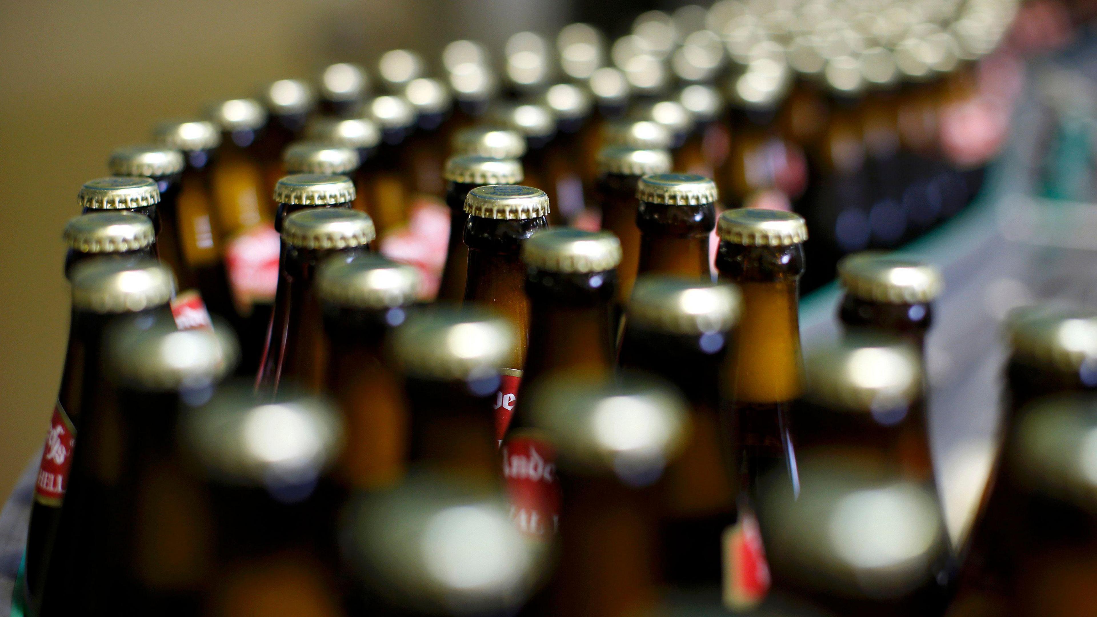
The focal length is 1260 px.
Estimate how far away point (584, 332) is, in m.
0.365
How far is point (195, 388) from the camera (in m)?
0.300
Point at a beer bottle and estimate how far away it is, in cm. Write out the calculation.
Location: (692, 366)
Endpoints: (677, 278), (701, 583)
Size in the image = sqrt((701 - 677)^2 + (583 - 278)^2) = 306 px
Real size ≈ 8.1 cm
Depth = focal length * real size / size in the image = 1260 * 8.1 / 306 = 33.4 cm
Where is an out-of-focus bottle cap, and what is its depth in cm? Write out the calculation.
Location: (889, 278)
Endpoints: (838, 270), (942, 286)
Size in the image = sqrt((942 - 838)^2 + (286 - 270)^2) = 105 px
Real size ≈ 3.1 cm
Depth = focal length * real size / size in the image = 1260 * 3.1 / 105 = 37.2 cm
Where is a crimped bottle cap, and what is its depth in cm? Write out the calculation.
Location: (453, 344)
Endpoints: (393, 345), (514, 343)
Size in the image = sqrt((514 - 393)^2 + (345 - 343)^2) = 121 px
Real size ≈ 2.9 cm
Depth = focal length * real size / size in the image = 1260 * 2.9 / 121 = 30.2 cm
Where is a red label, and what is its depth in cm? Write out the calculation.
Location: (532, 484)
Endpoints: (523, 434), (540, 536)
Size in the image = sqrt((540 - 523)^2 + (536 - 434)^2) = 103 px
Real size ≈ 2.9 cm
Depth = focal length * real size / size in the image = 1260 * 2.9 / 103 = 35.5 cm
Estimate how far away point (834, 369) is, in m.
0.301
